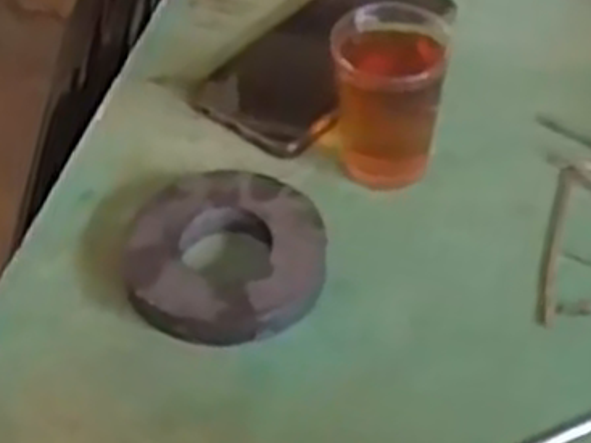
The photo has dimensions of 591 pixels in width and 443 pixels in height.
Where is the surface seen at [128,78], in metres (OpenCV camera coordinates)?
(-0.095, -0.082, 0.684)

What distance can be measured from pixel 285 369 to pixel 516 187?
16.5 cm

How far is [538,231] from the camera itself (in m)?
0.59

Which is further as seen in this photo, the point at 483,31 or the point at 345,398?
the point at 483,31

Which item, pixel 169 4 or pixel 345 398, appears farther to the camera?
pixel 169 4

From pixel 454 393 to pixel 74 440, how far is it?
0.553 feet

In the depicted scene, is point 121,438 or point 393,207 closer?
point 121,438

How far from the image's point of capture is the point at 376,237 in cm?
58.6

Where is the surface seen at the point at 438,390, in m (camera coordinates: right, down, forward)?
(0.066, 0.077, 0.536)

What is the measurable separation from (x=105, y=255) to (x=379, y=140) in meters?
0.14

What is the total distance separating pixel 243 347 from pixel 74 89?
0.23 m

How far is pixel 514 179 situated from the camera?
0.62 metres

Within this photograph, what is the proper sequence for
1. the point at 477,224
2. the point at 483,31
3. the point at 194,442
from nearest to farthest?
the point at 194,442 → the point at 477,224 → the point at 483,31

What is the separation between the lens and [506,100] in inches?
26.01

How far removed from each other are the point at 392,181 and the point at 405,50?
0.07 metres

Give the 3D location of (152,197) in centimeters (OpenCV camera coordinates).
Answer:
(-7.1, -1.2, 60.1)

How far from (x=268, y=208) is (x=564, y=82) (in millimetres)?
200

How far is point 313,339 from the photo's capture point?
55.0 centimetres

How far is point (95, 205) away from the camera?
611mm

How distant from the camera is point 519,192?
61.1 cm

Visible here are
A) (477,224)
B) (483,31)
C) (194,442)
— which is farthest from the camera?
(483,31)

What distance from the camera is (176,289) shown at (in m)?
0.56

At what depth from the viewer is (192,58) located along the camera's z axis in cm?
69.7
